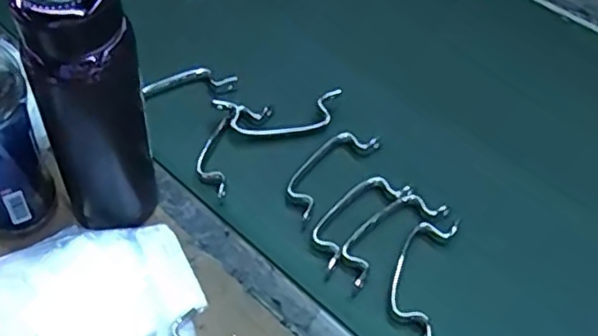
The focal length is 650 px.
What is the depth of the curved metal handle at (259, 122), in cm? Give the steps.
Endpoints: (211, 105), (342, 94)
True span ≈ 12.9 cm
Span in the image = √((342 - 211)² + (105 - 94)²) = 131 px
Depth = focal length · true span / span in the image = 650 · 12.9 / 131 = 64.0 cm
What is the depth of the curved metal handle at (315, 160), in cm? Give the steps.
Endpoints: (378, 139), (301, 218)
True span ≈ 10.3 cm
Span in the image = √((378 - 301)² + (218 - 139)²) = 110 px
Depth = focal length · true span / span in the image = 650 · 10.3 / 110 = 60.9 cm
